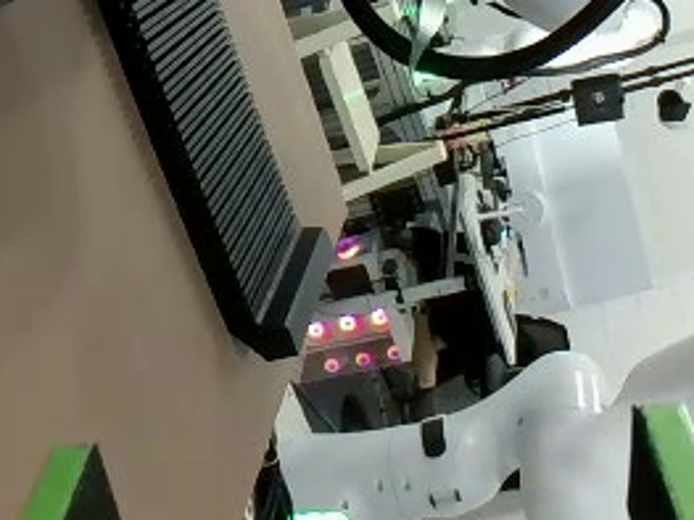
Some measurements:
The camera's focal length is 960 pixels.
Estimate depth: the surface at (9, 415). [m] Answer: 0.462 meters.
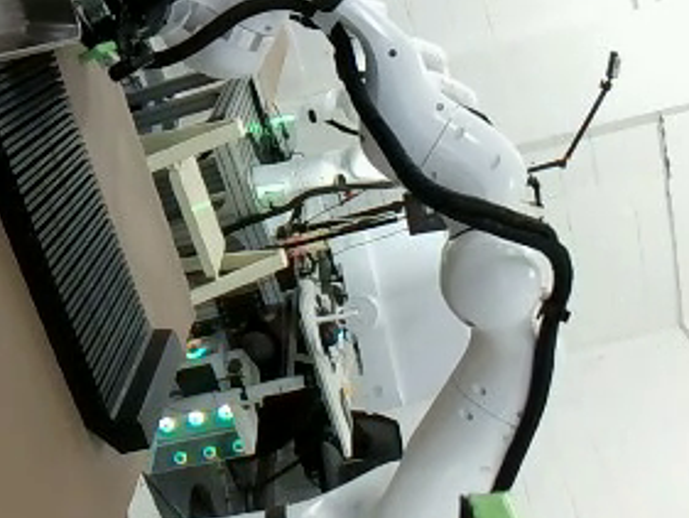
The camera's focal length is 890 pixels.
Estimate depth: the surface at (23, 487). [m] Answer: 0.579 meters.
